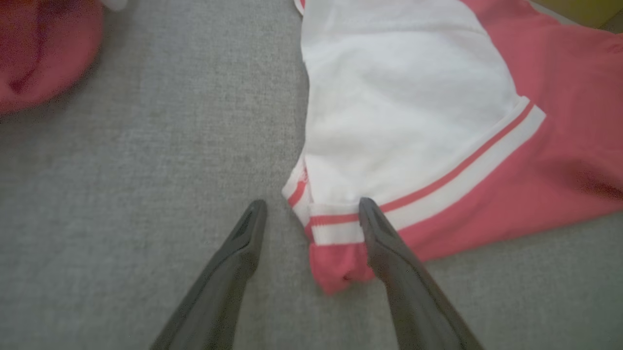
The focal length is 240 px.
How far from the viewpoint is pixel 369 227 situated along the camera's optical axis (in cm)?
8.8

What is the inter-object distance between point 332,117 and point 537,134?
11.9 centimetres

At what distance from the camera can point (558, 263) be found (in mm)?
132

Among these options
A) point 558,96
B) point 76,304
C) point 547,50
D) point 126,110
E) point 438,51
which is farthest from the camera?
point 547,50

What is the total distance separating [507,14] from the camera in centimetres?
22.0

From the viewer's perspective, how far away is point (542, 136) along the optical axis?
13.1 centimetres

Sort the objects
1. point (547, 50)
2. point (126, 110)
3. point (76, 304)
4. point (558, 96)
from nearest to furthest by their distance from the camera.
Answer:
point (76, 304) → point (126, 110) → point (558, 96) → point (547, 50)

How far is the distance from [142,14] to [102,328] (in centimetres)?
14.7

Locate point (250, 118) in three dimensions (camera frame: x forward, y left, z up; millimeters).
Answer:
(111, 29, 32)

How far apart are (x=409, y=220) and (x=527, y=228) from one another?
0.075 m

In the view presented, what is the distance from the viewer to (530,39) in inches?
7.93

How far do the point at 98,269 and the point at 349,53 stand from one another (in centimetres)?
14.1

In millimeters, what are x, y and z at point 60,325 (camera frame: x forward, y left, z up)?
(73, 83, -47)

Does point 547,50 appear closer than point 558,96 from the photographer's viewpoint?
No

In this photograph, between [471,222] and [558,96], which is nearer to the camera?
[471,222]

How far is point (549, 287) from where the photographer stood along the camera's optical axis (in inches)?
4.97

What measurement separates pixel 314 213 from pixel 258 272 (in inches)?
1.25

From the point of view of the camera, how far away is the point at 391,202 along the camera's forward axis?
105mm

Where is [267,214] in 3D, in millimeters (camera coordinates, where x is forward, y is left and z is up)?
(99, 18, -12)

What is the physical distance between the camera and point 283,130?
0.371 ft

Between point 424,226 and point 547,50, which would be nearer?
point 424,226

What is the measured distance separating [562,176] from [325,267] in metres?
0.158

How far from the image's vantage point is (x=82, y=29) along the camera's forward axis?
3.63 inches
